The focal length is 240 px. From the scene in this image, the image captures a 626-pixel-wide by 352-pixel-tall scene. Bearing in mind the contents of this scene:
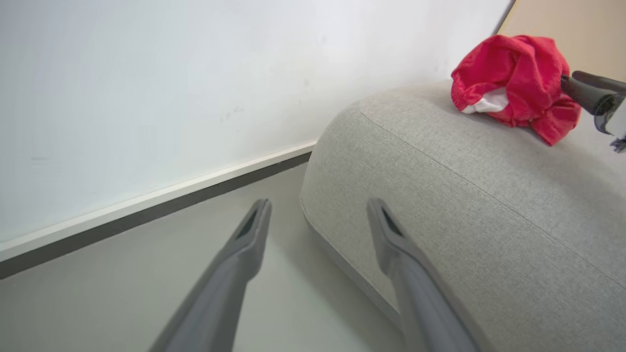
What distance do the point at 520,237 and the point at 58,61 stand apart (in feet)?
1.824

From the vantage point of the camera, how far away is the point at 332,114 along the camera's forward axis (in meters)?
0.727

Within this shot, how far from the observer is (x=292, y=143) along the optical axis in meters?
0.680

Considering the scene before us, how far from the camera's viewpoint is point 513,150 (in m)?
0.290

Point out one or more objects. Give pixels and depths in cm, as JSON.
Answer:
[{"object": "dark skirting", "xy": [146, 213], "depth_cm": 47.7}, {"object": "white wall", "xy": [146, 97], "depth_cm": 35.9}]

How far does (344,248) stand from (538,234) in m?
0.249

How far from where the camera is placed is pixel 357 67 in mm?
664

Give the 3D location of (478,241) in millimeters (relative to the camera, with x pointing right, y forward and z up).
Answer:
(178, 257, -60)

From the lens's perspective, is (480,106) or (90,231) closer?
(480,106)

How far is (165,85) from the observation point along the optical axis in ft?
1.208

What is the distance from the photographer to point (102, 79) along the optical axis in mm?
308

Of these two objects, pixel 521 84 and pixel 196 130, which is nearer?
pixel 521 84

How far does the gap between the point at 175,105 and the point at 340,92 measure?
0.440m

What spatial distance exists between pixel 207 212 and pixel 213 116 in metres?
0.221

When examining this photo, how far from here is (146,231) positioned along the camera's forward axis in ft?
1.565

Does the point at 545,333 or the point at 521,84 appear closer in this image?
the point at 545,333

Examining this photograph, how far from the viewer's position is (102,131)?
0.344m

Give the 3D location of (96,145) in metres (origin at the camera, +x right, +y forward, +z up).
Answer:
(-0.328, 0.350, 0.062)
